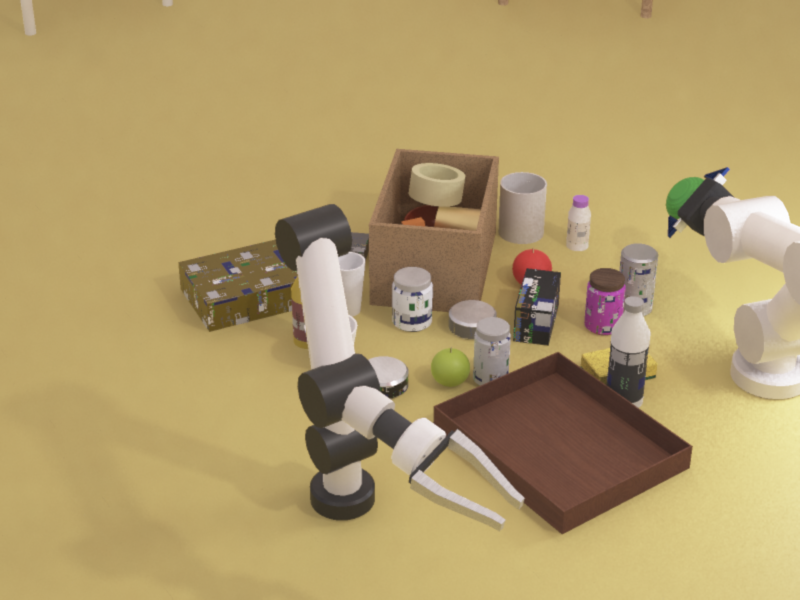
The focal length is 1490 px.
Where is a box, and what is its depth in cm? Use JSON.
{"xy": [537, 307], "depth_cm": 259.1}
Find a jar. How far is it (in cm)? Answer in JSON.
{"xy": [412, 299], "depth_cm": 261.2}
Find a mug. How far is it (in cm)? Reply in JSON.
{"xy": [522, 207], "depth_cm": 287.3}
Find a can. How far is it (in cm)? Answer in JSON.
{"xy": [468, 317], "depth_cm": 263.3}
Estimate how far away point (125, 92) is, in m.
3.501
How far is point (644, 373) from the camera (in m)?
2.438
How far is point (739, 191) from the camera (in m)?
3.101
